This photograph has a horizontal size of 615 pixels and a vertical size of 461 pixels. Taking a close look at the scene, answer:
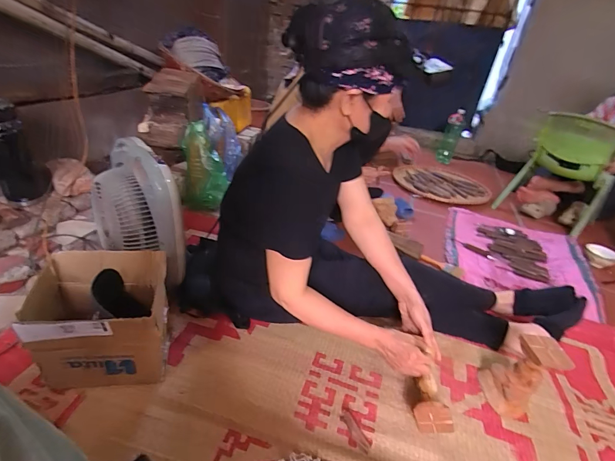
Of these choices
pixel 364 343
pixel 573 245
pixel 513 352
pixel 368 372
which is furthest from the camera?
pixel 573 245

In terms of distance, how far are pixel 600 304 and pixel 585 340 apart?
8.79 inches

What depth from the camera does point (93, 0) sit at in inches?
47.54

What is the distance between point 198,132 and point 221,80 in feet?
1.628

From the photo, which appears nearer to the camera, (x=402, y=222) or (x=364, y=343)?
(x=364, y=343)

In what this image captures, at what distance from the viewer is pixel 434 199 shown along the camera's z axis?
1800 mm

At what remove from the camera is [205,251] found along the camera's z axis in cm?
109.5

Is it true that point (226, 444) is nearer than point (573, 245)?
Yes

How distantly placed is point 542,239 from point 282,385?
1.371m

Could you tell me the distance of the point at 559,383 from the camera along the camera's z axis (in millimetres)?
919

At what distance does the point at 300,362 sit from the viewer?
33.92 inches

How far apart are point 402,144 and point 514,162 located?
1.207 meters

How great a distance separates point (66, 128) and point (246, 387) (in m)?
0.998

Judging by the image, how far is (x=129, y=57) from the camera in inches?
53.57

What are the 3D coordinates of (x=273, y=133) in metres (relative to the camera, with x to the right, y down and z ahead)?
(-0.073, -0.203, 0.728)

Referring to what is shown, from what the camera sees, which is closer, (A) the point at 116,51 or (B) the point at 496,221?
(A) the point at 116,51

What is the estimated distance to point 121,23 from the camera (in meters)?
1.334

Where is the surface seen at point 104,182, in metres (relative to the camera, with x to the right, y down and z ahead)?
(-0.510, -0.122, 0.849)

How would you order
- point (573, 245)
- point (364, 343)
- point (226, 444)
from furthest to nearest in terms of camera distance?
point (573, 245), point (364, 343), point (226, 444)

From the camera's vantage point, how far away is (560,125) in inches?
63.34

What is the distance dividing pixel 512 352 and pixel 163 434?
891mm

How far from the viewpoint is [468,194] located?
1.981 m

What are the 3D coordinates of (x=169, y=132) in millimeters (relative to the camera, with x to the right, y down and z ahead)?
(-562, -397, 1391)
